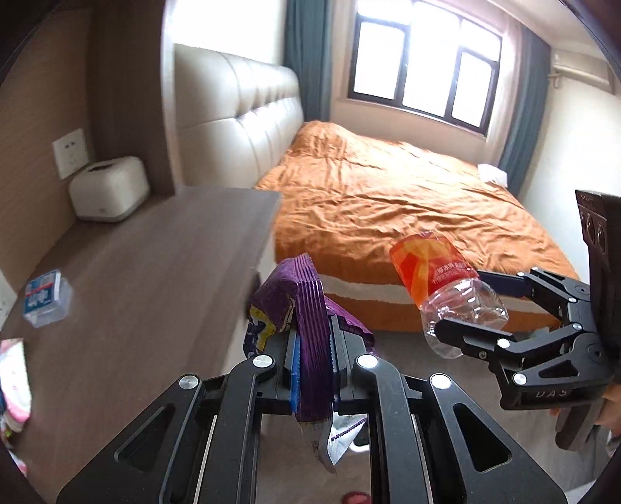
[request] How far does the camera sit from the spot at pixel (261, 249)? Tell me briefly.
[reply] Somewhere near 0.297 m.
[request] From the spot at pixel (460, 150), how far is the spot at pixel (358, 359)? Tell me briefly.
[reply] That's roughly 2.787 m.
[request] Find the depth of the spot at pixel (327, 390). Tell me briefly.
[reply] Roughly 0.086 m.
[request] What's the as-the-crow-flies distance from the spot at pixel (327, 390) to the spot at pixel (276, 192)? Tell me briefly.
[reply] Close to 0.371 m.
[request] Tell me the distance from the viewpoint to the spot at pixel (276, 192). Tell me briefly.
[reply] Its depth is about 0.408 m.
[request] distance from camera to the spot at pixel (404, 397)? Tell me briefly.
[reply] It's 0.058 m away.
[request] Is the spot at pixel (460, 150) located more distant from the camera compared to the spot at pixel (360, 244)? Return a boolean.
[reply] True
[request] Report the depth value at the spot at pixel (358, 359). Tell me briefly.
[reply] Depth: 0.077 m.
